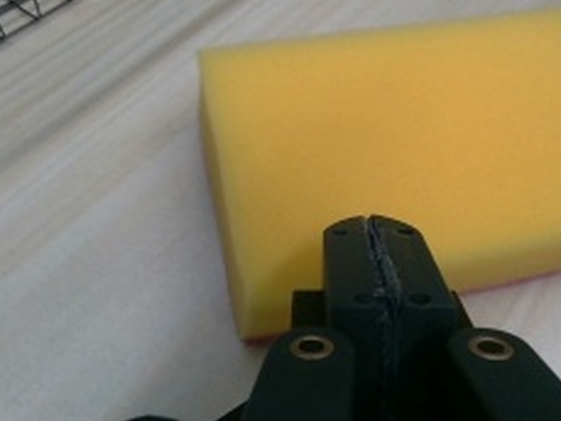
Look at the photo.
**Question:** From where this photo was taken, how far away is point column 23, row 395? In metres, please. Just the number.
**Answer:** 0.125

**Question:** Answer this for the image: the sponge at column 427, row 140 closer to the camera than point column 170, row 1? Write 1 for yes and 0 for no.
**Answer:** 1

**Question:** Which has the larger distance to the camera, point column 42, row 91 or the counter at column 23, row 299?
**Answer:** point column 42, row 91

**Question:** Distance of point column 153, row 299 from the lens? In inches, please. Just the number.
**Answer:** 5.4

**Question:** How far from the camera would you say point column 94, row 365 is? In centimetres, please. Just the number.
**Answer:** 12.9

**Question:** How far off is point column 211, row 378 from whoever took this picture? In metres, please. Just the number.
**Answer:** 0.128

